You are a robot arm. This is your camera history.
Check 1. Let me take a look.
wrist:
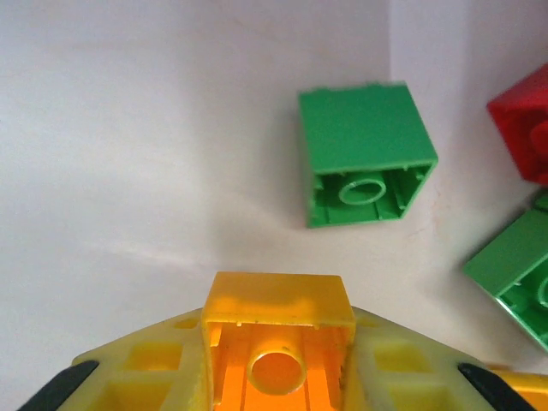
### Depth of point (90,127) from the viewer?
10.6 cm.

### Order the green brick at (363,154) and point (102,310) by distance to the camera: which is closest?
The green brick at (363,154).

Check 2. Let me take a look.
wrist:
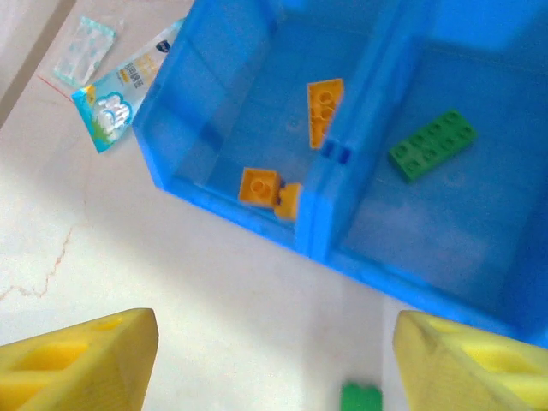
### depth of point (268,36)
34.9 cm.

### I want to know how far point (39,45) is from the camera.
48.0 cm.

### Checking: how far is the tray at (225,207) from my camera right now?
27.8 cm.

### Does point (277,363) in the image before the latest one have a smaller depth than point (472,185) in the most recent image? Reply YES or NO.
YES.

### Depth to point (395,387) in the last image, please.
26.7 cm.

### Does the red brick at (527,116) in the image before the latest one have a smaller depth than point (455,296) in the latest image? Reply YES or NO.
YES.

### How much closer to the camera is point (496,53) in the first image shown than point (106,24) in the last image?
32.9 cm.

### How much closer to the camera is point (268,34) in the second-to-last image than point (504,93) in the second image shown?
18.3 cm.

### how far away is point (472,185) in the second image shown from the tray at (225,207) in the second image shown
20.7 cm.

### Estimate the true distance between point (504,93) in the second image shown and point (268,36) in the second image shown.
22.7 cm.

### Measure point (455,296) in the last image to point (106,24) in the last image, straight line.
50.3 cm.

